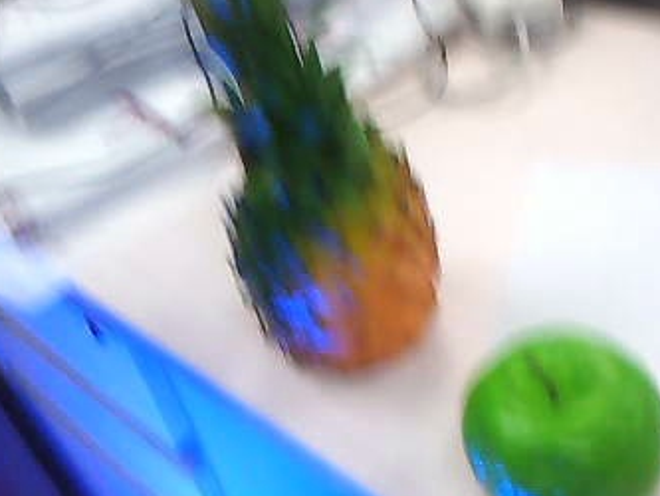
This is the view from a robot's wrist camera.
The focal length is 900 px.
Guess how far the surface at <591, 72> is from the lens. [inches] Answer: 25.6 in
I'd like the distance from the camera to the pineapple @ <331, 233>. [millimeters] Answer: 393 mm
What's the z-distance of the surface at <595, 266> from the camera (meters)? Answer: 0.489 m
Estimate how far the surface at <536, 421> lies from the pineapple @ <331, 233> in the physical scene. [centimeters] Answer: 11.8 cm
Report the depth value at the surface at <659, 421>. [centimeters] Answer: 33.6 cm
